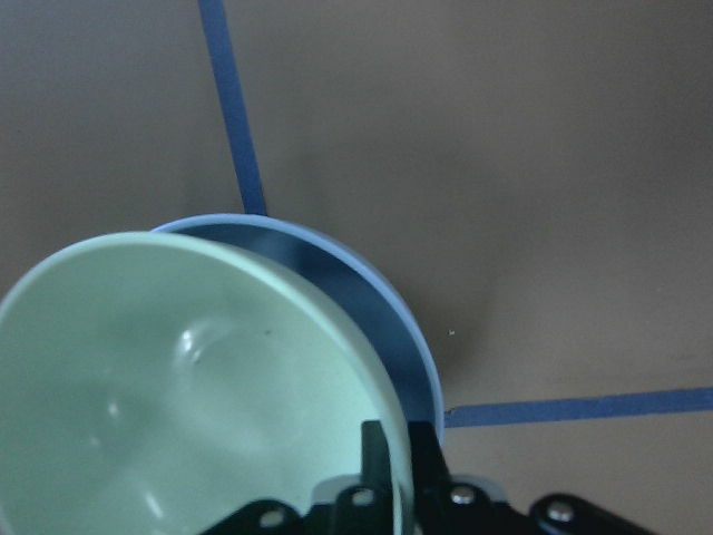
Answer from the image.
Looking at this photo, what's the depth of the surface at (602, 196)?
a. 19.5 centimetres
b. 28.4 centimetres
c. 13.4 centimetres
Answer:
a.
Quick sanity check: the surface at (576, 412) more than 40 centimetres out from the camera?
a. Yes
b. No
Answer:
b.
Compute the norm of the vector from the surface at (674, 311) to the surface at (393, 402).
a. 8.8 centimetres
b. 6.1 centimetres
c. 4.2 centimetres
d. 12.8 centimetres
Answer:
d.
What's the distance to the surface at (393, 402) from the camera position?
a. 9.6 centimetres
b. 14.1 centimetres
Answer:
b.
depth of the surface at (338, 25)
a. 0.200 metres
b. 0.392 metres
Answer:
a.
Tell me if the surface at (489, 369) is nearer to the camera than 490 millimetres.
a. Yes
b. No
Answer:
a.
